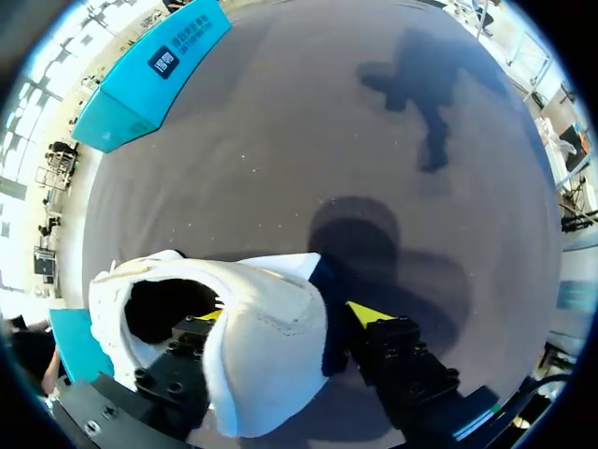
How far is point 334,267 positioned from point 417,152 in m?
0.126

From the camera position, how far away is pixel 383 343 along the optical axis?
0.063m

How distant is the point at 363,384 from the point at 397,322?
10.5cm

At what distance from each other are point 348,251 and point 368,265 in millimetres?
19

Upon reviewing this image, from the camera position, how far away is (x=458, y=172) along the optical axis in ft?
0.436

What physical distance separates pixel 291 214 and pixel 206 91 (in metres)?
0.243

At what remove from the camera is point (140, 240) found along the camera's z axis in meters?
0.203

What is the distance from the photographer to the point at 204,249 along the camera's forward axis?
0.175m

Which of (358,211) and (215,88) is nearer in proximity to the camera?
(358,211)

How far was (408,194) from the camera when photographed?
0.467 ft

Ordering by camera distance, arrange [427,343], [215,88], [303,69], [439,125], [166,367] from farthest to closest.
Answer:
[215,88], [303,69], [439,125], [427,343], [166,367]

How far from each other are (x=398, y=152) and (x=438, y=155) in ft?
0.140

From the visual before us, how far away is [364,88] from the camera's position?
165 millimetres

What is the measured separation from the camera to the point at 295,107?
178 millimetres

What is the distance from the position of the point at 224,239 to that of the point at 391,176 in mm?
156

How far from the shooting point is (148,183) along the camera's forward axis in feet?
0.708

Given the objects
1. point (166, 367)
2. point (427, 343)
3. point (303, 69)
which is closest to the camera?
point (166, 367)

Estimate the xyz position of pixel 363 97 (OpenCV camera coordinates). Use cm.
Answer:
(6.8, -13.6, 16.4)

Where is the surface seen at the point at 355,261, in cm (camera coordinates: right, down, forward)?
(4.4, 2.5, 14.5)

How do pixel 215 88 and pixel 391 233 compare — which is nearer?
pixel 391 233

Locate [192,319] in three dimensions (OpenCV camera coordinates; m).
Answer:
(-0.048, 0.041, 0.074)

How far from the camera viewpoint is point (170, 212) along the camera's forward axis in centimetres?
19.4

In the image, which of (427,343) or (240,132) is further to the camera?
(240,132)
